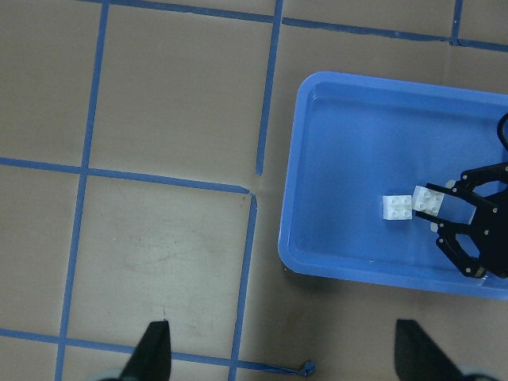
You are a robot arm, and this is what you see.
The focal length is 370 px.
the blue tray near column 373, row 138 offset from gripper (L/R): Right by 14.7 centimeters.
the blue tray near column 373, row 138 along-axis offset from the fingertips: 36.3 centimeters.
Up/down (gripper camera) from the tool axis to the blue tray near column 373, row 138: Up.
